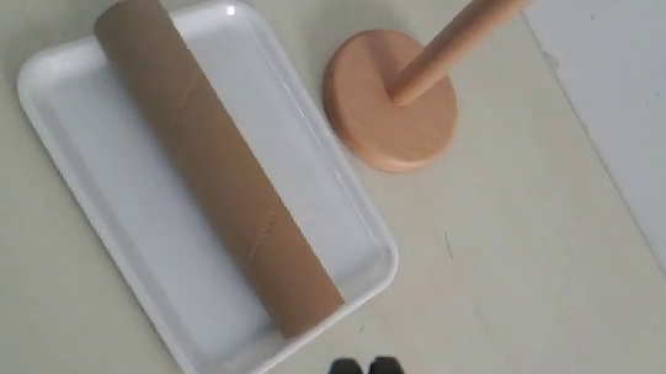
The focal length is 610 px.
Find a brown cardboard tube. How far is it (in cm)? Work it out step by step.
Location: (179, 102)
Edge pixels: (117, 3), (315, 324)
Span in pixels = sqrt((315 - 117)^2 + (324 - 3)^2) = 377 px
Physical span: about 24.9 cm
Depth = focal length * physical span / span in pixels = 610 * 24.9 / 377 = 40.3 cm
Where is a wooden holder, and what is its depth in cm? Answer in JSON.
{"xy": [389, 99], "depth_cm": 52.7}
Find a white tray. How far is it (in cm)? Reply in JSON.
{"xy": [222, 338], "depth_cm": 43.2}
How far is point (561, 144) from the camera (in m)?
0.646
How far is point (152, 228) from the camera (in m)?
0.427
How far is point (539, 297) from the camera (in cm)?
57.8
